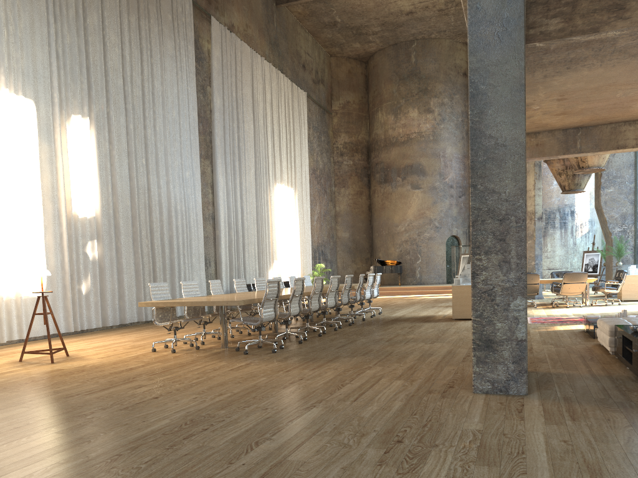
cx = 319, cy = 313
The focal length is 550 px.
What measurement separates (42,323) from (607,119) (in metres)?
11.5

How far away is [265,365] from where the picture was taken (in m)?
6.60

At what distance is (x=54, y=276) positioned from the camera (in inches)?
413

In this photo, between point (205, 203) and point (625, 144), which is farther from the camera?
point (205, 203)

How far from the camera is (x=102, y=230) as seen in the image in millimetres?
11663

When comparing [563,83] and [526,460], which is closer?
[526,460]

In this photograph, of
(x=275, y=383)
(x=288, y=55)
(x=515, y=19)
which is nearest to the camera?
(x=515, y=19)

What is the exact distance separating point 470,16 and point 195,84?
484 inches

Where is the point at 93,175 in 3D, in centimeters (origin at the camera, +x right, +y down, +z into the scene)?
(-476, -290, 1156)

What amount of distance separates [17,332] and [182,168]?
259 inches

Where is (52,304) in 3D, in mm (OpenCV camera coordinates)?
(-5108, -159, 10476)

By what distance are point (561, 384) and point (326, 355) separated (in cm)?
309

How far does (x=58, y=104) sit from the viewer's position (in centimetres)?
1056

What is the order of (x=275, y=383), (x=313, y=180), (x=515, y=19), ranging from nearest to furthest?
(x=515, y=19), (x=275, y=383), (x=313, y=180)

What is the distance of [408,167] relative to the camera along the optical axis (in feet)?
84.0

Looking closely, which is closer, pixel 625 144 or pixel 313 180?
pixel 625 144

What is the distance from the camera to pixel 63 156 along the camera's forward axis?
10762 millimetres

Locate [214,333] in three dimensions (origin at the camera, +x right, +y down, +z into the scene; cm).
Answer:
(-173, 34, 904)

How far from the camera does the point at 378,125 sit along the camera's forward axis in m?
26.6

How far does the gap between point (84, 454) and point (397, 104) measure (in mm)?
25130

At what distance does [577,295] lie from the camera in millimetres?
18413

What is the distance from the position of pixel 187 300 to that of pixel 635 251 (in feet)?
48.0

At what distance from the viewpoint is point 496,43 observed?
446 cm
